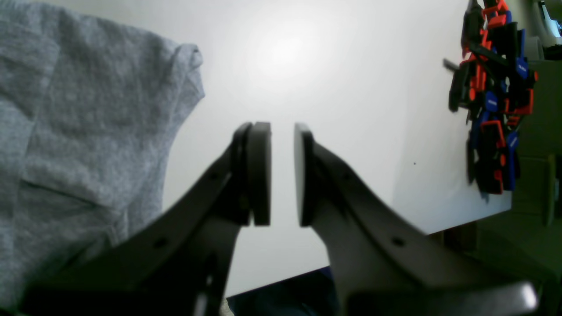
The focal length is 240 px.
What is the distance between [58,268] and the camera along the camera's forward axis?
0.134 m

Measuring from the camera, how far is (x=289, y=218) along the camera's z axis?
0.795ft

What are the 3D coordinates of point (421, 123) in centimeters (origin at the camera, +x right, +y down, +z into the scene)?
(23.0, -5.8, 39.5)

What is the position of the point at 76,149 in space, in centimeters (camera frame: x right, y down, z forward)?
(-12.0, -0.5, 14.0)

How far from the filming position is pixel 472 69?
1.444 feet

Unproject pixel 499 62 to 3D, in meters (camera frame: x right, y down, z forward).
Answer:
(0.412, -0.181, 0.450)

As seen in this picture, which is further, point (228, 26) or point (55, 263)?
point (228, 26)

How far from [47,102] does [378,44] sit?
0.345m

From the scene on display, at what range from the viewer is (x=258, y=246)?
0.222m

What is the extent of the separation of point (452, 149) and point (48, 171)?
1.858 ft

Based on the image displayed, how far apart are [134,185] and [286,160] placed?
13.1 cm

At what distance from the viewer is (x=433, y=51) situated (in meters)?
0.415

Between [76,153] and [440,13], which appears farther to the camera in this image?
[440,13]

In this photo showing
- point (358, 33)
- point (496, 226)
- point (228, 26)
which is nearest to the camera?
point (228, 26)

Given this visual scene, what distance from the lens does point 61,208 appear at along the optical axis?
0.133m

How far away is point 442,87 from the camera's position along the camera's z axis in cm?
43.8

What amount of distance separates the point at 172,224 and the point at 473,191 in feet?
2.115

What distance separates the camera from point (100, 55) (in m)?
0.150

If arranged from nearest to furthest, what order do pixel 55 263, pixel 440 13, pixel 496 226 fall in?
pixel 55 263
pixel 440 13
pixel 496 226

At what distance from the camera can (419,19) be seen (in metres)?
0.385

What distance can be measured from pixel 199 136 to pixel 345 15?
8.93 inches

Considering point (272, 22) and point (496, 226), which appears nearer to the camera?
point (272, 22)

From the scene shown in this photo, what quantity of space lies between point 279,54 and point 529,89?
0.569 m
